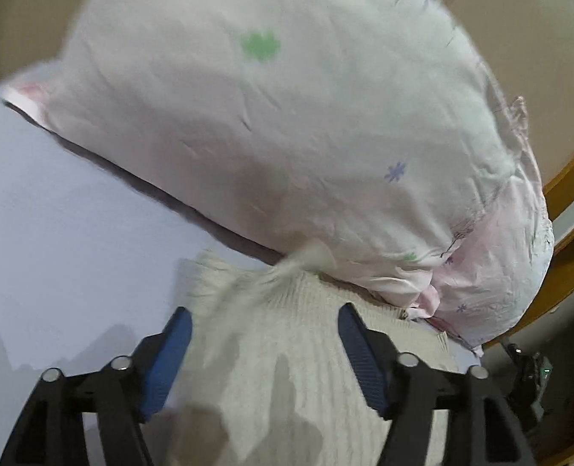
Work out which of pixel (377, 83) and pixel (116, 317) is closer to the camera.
pixel (116, 317)

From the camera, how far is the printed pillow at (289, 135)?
approximately 6.8 in

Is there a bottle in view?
No, there is no bottle in view.

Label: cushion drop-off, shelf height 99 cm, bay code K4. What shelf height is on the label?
The shelf height on the label is 99 cm.

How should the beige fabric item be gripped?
Gently pinch a fold or edge

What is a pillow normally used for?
Resting the head on

